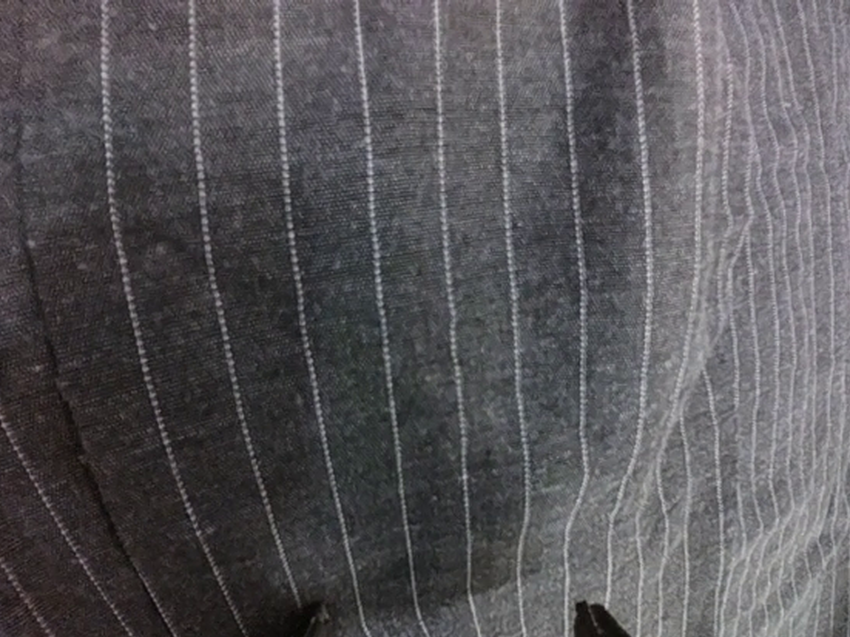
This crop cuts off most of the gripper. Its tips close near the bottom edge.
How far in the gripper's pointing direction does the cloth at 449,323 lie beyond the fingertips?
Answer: 0.6 inches
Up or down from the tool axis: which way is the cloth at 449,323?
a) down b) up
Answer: b)
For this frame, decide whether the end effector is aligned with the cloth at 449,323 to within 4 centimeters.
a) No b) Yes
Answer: a)
